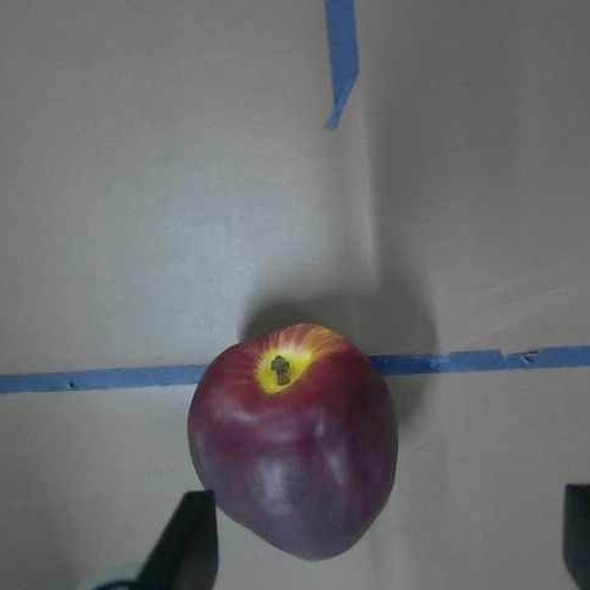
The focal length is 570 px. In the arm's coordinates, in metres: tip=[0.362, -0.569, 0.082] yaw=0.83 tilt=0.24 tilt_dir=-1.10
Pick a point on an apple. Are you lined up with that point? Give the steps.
Apple: at (294, 418)
Where the gripper would land: (388, 425)
Error right in the image ≈ -0.030 m
Error up in the image ≈ 0.011 m
Image right, in the arm's axes = (cos(yaw), sin(yaw)) = (cos(0.83), sin(0.83)) = (0.675, 0.738)
Image up, in the arm's axes = (-sin(yaw), cos(yaw)) = (-0.738, 0.675)
Move = error right · image right + error up · image up = -0.030 · (0.675, 0.738) + 0.011 · (-0.738, 0.675) = (-0.028, -0.015) m
Goal = tip + move = (0.362, -0.569) + (-0.028, -0.015) = (0.334, -0.584) m
Length of the move = √((-0.028)² + (-0.015)²) = 0.032 m
Lined up (within 0.02 m)? 0.032 ≥ 0.02, so no
